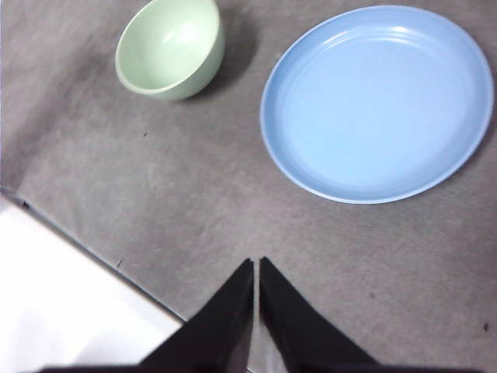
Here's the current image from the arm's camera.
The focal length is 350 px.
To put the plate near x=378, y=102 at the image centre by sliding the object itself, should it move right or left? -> left
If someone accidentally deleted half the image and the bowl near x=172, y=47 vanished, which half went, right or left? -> left
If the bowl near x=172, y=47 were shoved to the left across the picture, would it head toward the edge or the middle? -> the edge
